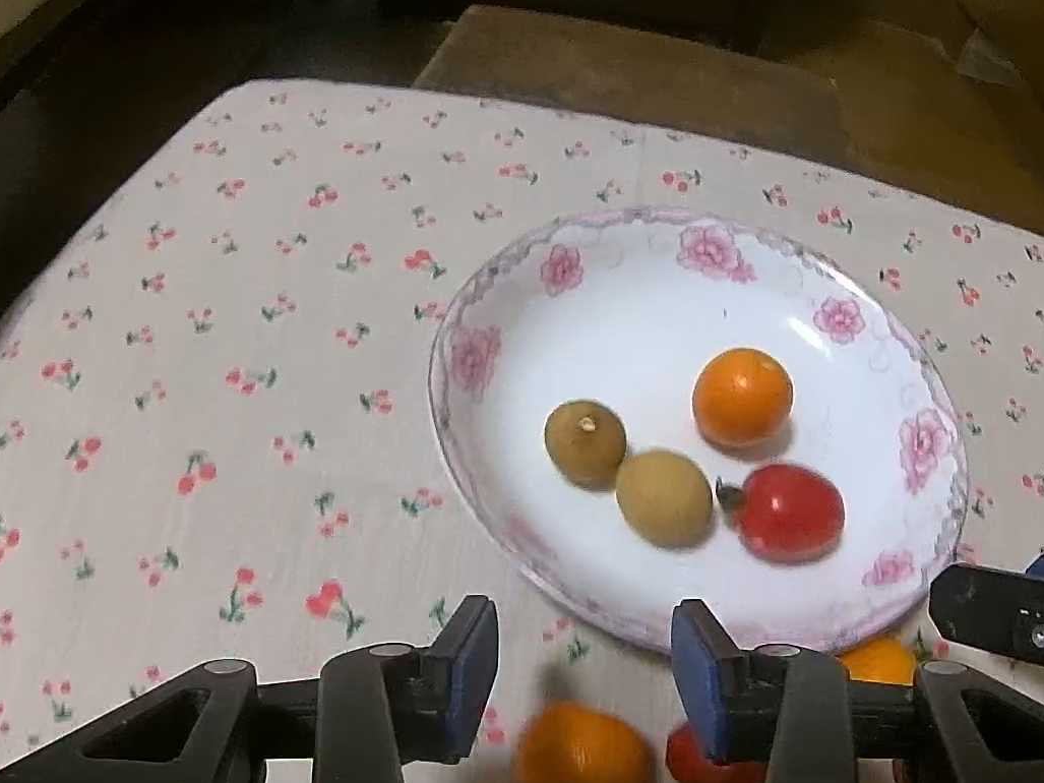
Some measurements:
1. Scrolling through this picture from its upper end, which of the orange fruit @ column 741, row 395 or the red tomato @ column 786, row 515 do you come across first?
the orange fruit
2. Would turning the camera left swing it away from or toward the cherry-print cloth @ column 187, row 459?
toward
